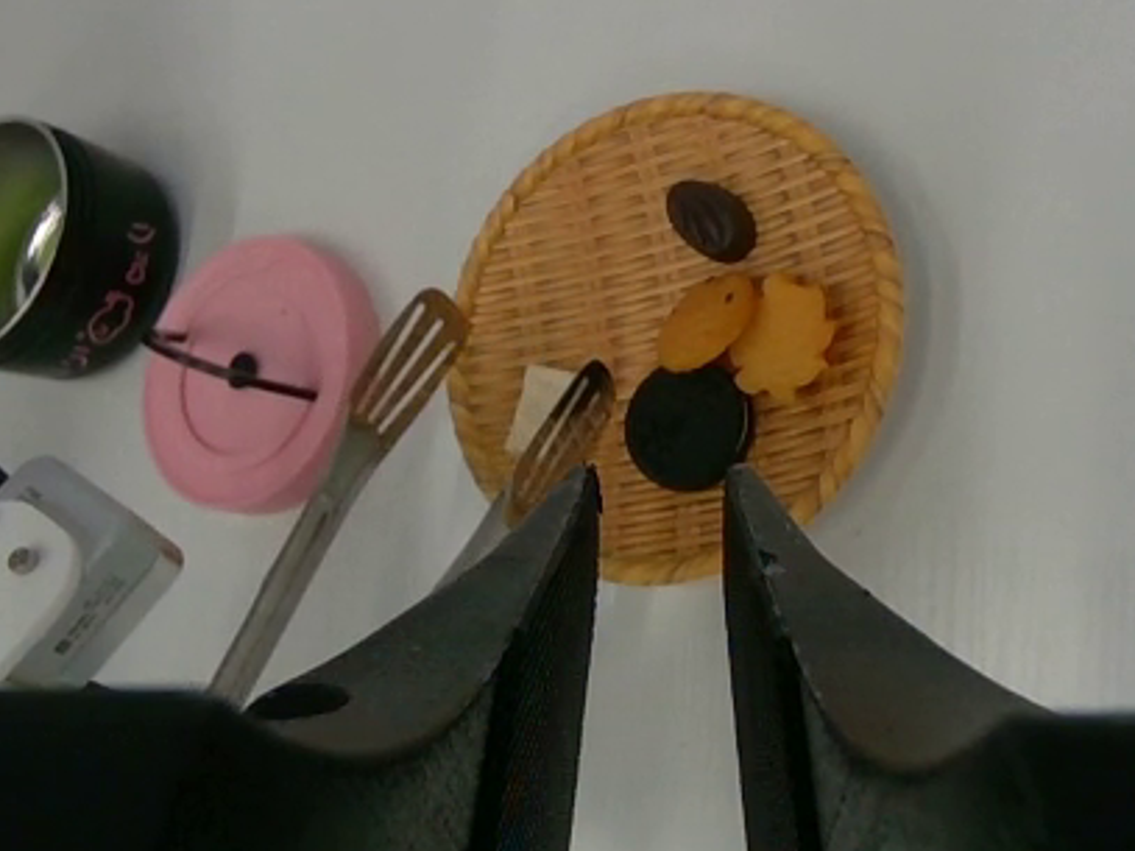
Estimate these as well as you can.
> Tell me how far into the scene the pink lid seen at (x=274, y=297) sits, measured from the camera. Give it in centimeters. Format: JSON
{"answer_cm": 48.0}
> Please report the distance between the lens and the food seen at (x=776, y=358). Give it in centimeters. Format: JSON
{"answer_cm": 36.3}
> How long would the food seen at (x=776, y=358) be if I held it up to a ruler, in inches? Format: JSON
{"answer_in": 1.5}
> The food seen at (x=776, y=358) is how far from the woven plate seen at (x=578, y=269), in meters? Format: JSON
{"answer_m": 0.098}
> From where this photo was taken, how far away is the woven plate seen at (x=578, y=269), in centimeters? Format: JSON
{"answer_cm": 42.2}
